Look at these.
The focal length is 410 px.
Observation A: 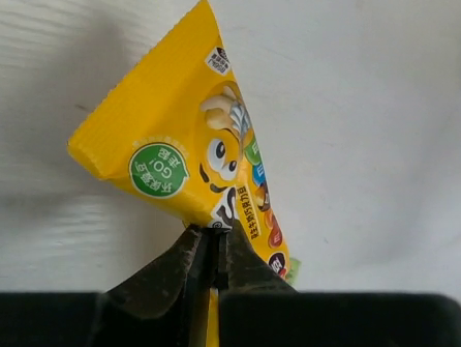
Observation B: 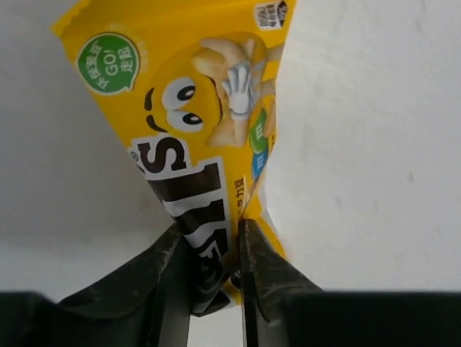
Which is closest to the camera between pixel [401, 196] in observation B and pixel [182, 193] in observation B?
pixel [182, 193] in observation B
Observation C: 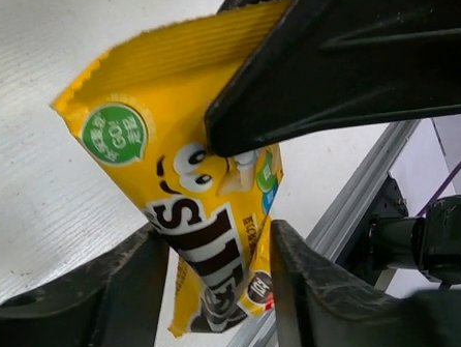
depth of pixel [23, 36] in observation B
121 mm
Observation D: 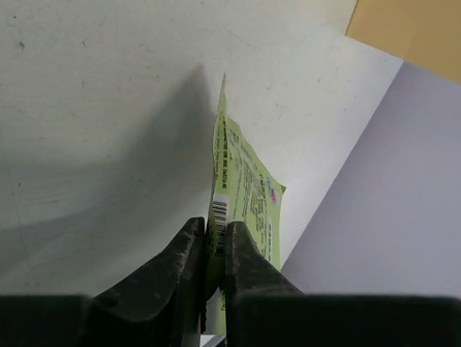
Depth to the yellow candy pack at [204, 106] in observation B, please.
105 mm
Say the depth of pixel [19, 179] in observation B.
135 mm
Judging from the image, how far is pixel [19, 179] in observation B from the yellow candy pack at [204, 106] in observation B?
73 mm
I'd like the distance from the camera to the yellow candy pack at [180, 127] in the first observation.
115 mm
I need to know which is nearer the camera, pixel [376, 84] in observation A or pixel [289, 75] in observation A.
pixel [289, 75] in observation A
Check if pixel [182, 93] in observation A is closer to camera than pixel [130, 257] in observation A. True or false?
true
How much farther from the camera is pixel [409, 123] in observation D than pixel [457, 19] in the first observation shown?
286 mm
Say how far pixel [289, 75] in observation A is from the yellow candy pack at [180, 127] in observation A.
117 mm
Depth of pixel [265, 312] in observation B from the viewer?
66 mm
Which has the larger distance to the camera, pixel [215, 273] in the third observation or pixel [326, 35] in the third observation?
pixel [215, 273] in the third observation
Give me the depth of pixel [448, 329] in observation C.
33 mm
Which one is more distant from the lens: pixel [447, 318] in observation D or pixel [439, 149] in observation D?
pixel [439, 149] in observation D
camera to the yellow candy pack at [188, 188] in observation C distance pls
111 mm
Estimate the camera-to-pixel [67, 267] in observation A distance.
164 mm
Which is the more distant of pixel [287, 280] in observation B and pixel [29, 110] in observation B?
pixel [29, 110] in observation B
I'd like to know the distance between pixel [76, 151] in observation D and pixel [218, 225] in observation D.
49 mm
